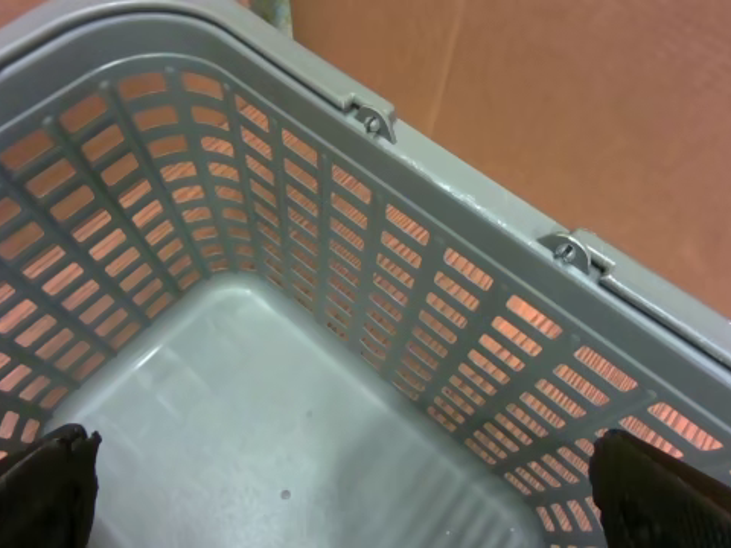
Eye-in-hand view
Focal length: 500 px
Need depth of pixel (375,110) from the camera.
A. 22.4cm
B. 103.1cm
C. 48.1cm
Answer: A.
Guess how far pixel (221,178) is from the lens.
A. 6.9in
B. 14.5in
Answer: B.
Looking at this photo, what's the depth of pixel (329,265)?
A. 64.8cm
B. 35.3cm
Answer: B.
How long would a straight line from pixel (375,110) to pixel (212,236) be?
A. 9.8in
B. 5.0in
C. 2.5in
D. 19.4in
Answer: A.
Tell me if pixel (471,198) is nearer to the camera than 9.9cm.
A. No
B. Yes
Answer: A.
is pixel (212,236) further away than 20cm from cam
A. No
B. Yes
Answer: B.
